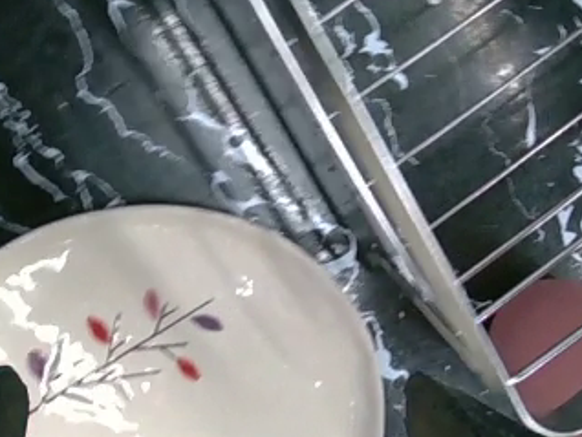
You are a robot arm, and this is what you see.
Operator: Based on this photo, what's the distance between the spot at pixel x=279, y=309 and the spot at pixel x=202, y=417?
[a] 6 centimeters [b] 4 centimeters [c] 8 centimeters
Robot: [a]
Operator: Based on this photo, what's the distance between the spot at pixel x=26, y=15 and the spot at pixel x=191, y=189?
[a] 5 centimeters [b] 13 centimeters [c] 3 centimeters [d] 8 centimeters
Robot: [d]
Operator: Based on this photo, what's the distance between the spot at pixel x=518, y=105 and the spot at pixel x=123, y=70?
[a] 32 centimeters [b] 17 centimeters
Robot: [b]
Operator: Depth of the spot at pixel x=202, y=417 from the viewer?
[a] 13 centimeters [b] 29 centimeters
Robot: [b]
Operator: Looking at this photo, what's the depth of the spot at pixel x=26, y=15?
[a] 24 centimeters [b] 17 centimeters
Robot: [a]
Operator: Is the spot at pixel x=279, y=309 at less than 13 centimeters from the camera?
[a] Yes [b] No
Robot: [b]
